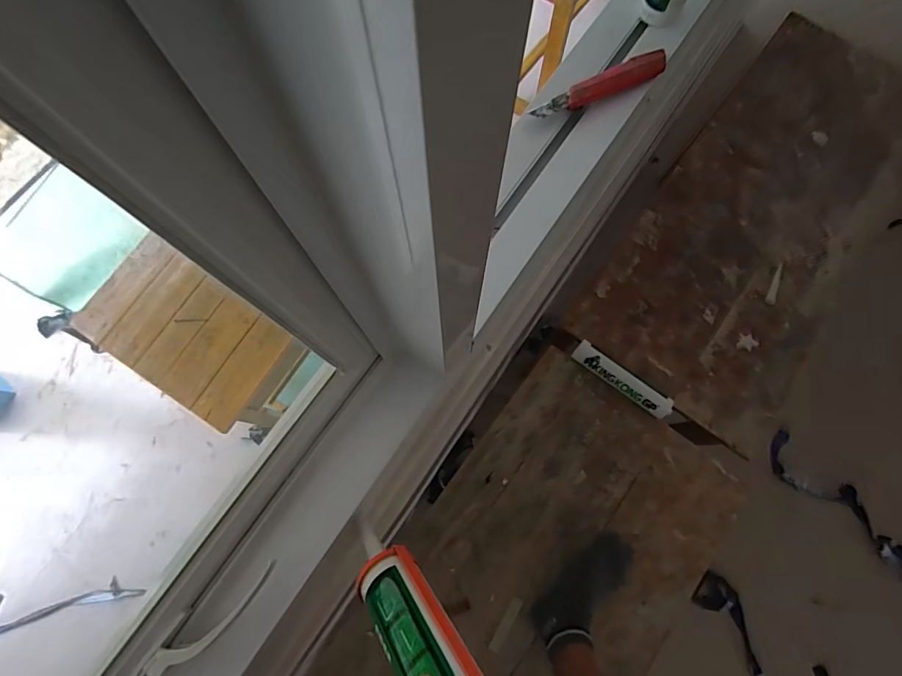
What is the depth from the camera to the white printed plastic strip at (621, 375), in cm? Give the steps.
Edge pixels: (575, 347), (670, 413)
Real size parallel to the image plane ≈ 23.4 cm
Size in pixels = √((670 − 575)² + (413 − 347)²) = 116 px
Focal length ≈ 460 px
Depth = focal length × real size ÷ size in pixels = 460 × 23.4 ÷ 116 = 92.8 cm
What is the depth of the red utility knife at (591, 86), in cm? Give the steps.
Edge pixels: (533, 116), (666, 55)
Real size parallel to the image plane ≈ 16.0 cm
Size in pixels = √((666 − 533)² + (116 − 55)²) = 146 px
Depth = focal length × real size ÷ size in pixels = 460 × 16.0 ÷ 146 = 50.4 cm
